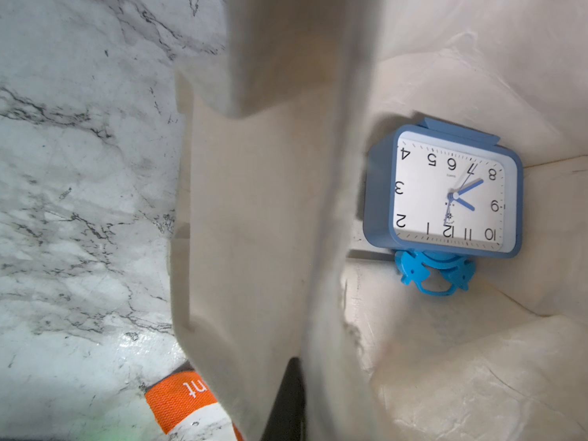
distance camera the blue rectangular alarm clock seen at column 445, row 194
Measure in inches. Format: JSON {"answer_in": 8.5}
distance camera pixel column 583, row 157
Measure in inches. Format: JSON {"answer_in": 7.5}
distance camera pixel column 174, row 399
Measure in inches. Format: JSON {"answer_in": 9.3}
distance camera pixel column 565, row 142
Measure in inches. Format: JSON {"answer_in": 7.6}
distance camera pixel column 74, row 406
Measure in inches. Format: JSON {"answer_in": 8.5}
distance camera pixel column 421, row 244
Measure in inches. Format: JSON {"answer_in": 8.3}
In three-dimensional space, how far apart are the blue rectangular alarm clock seen at column 445, row 194 and pixel column 421, row 244 in inches? Format: JSON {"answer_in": 1.8}
So how far is pixel column 565, row 142 from pixel column 372, row 242 in inches? Format: JSON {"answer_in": 6.3}
